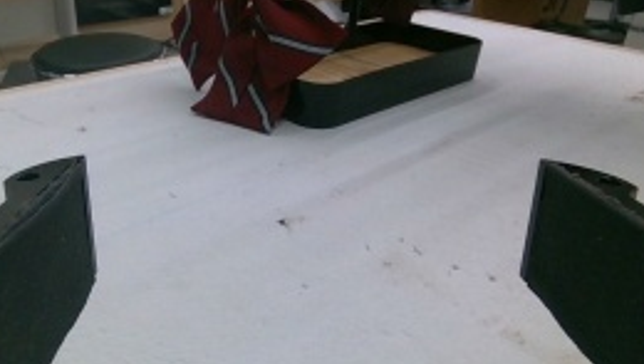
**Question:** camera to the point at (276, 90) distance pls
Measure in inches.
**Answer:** The point at (276, 90) lies at roughly 13.1 inches from the camera.

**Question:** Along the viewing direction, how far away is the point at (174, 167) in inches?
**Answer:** Relative to the camera, the point at (174, 167) sits at a depth of 11.1 inches.

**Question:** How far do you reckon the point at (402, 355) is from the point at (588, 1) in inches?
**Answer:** A string stretched from the point at (402, 355) to the point at (588, 1) would measure 105.0 inches.

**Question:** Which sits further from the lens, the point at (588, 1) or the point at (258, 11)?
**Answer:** Ranking the point at (258, 11) and the point at (588, 1) by depth, the farther comes out as the point at (588, 1).

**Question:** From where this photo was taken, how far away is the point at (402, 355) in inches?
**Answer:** The point at (402, 355) is at a depth of 7.2 inches.

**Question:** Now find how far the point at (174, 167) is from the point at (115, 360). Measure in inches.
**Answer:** Taking depth into account, the point at (115, 360) and the point at (174, 167) are 5.2 inches apart.

